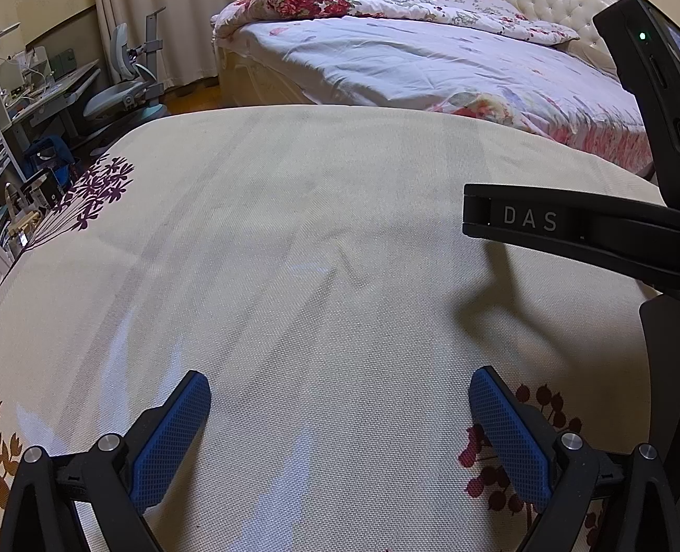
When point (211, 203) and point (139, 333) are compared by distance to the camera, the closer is point (139, 333).
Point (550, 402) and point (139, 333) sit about 0.176 m from each other.
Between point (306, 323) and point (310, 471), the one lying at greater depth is point (306, 323).
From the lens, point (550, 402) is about 0.100 m away.
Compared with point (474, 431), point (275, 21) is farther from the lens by 0.657 m.
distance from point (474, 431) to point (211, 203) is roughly 0.173 m
